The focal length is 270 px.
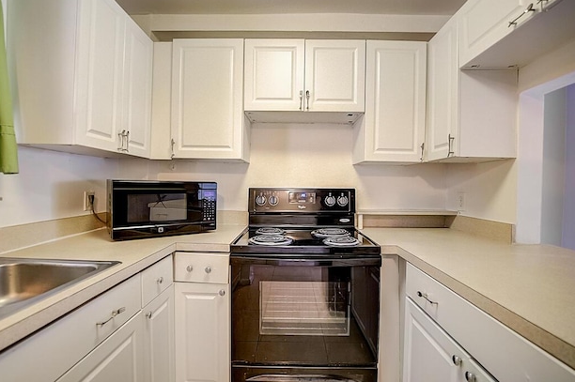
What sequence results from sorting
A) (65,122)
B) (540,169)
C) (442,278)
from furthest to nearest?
1. (540,169)
2. (65,122)
3. (442,278)

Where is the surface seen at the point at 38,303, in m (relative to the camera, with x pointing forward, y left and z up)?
(0.69, 0.63, -0.29)

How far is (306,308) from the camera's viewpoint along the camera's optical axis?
1.43 m

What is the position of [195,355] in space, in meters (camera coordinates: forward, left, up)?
(1.43, 0.48, -0.87)

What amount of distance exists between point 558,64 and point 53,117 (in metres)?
2.21

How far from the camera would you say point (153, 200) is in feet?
4.98

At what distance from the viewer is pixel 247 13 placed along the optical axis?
73.3 inches

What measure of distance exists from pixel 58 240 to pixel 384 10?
2.39 m

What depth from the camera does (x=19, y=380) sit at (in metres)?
0.62

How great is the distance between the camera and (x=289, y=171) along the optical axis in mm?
2035

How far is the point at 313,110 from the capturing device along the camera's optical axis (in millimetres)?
1708

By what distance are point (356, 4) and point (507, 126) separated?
46.5 inches

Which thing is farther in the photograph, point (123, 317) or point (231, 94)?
point (231, 94)

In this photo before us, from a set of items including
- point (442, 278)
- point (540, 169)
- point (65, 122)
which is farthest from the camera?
point (540, 169)

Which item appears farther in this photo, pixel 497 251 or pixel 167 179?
pixel 167 179

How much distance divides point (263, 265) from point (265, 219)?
565 mm

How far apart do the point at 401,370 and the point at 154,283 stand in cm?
132

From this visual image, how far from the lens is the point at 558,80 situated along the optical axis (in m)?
1.20

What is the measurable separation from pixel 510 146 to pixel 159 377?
2.10 metres

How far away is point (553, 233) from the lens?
2.04 m

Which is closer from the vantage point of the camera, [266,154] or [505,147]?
[505,147]

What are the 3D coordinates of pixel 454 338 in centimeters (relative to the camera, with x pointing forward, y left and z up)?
(89, -55, -49)

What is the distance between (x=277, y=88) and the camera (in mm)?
1705
